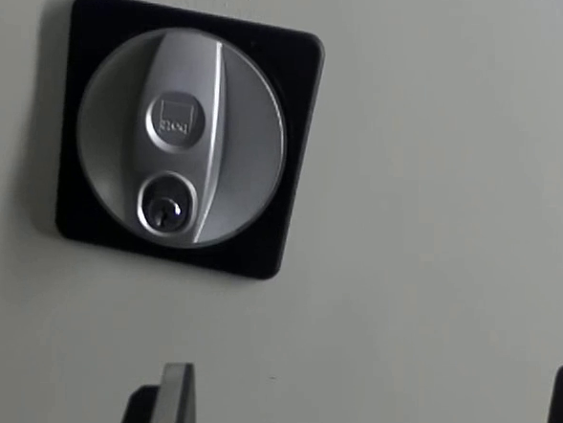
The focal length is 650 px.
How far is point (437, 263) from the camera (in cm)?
25.0
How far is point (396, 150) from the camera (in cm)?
23.9
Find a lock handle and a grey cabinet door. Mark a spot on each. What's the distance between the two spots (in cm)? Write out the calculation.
Lock handle: pixel (177, 120), depth ~ 22.8 cm
Grey cabinet door: pixel (451, 203), depth ~ 24.3 cm
Difference in the image plane ~ 10.4 cm
Depth difference = 24.3 - 22.8 = 1.5 cm
Distance = sqrt(difference in the image plane**2 + depth difference**2) = sqrt(10.4**2 + 1.5**2) = 10.5 cm
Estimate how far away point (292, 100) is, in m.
0.232
